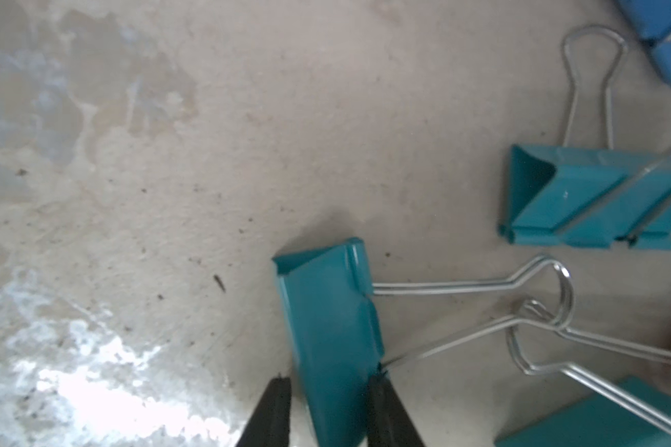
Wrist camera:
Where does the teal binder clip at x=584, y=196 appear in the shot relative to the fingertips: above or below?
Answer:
above
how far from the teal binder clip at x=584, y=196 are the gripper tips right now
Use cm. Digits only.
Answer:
8.4
